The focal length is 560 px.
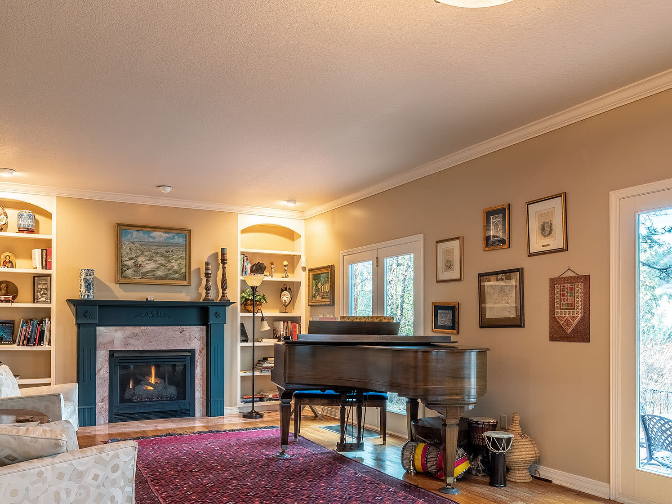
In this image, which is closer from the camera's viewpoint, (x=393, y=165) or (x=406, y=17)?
(x=406, y=17)

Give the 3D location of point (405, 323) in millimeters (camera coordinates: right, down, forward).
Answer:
(683, 728, 5564)

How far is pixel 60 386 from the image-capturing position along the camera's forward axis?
4.40m

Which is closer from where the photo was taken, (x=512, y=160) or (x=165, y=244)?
(x=512, y=160)

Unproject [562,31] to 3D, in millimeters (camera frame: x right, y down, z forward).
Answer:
(1113, -1074, 2985)

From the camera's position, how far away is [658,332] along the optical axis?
346 centimetres

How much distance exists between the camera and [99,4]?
2.66 metres

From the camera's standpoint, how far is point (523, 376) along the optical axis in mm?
4220

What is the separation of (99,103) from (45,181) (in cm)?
253

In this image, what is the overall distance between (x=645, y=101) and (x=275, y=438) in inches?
155

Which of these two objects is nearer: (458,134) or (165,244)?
(458,134)

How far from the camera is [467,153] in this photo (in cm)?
492

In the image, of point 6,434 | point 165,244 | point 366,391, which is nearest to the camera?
point 6,434

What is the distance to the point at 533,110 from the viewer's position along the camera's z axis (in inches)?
160

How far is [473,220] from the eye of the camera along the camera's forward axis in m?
4.83

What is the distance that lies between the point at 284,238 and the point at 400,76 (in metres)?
4.56

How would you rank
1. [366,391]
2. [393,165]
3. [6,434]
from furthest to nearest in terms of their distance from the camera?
[393,165]
[366,391]
[6,434]

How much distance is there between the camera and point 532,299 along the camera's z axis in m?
4.24

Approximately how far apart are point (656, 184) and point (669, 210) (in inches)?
6.9

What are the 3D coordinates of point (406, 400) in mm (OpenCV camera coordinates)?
(678, 1459, 5352)

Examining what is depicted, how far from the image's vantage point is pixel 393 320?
448cm

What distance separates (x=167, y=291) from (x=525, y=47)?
4916mm

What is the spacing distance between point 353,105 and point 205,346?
12.5ft
